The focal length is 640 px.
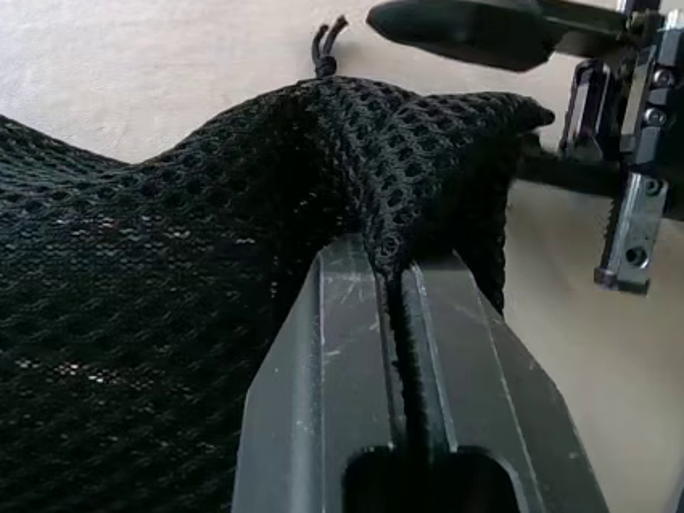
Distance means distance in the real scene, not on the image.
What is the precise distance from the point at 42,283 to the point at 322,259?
4.0cm

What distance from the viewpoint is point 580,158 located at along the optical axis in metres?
0.190

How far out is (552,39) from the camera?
17.4 centimetres

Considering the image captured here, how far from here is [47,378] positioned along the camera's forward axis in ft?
0.287

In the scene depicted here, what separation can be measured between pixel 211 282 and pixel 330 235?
22mm

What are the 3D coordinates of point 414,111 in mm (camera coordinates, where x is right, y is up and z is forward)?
(11, 21, 93)

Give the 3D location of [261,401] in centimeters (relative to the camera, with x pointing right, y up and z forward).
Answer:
(-0.8, -1.4, 6.3)

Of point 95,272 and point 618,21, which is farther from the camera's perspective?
point 618,21

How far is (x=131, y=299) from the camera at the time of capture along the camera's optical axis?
3.48 inches

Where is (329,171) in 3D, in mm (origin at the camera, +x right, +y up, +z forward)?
(-2, 14, 100)

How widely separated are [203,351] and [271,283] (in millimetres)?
14

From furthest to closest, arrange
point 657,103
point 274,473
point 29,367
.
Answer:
point 657,103 > point 29,367 > point 274,473

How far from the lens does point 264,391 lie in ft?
0.208

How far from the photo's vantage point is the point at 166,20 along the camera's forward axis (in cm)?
20.5

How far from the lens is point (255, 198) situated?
9.8 centimetres

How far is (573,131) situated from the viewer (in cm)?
18.9

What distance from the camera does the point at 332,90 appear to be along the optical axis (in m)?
0.106

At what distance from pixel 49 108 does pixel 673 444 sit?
19.6 centimetres

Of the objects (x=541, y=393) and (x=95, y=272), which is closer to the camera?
(x=541, y=393)

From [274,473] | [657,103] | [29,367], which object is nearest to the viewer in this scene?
[274,473]
